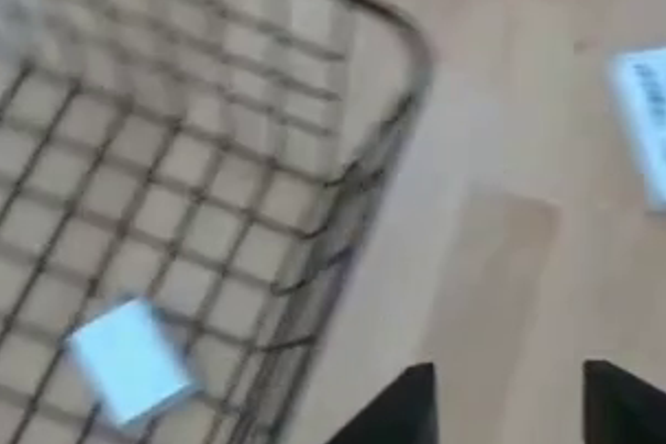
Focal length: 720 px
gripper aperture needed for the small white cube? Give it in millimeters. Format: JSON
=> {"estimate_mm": 36}
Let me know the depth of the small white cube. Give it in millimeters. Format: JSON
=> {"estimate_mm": 292}
